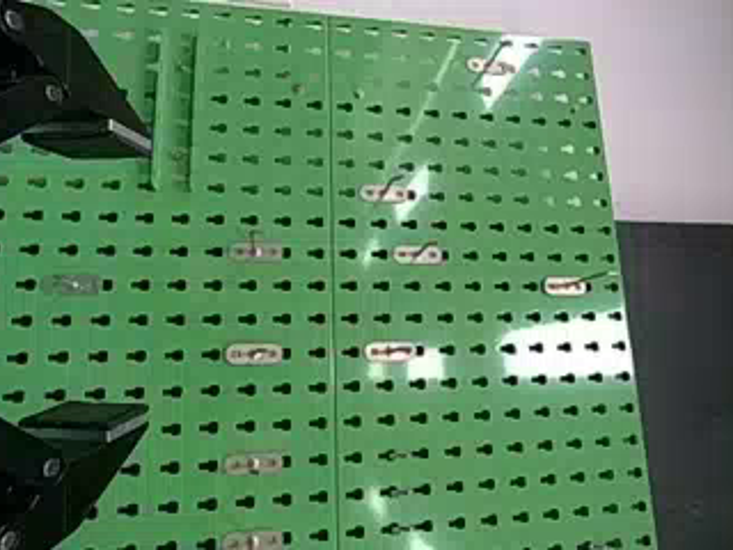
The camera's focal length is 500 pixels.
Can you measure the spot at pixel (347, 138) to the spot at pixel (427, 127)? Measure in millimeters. 158 millimeters
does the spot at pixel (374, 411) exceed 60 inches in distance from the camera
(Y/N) N
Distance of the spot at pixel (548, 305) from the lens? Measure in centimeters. 91 centimeters
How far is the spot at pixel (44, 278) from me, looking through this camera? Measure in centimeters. 75 centimeters
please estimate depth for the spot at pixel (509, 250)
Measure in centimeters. 92 centimeters
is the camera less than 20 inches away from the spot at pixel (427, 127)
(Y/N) N
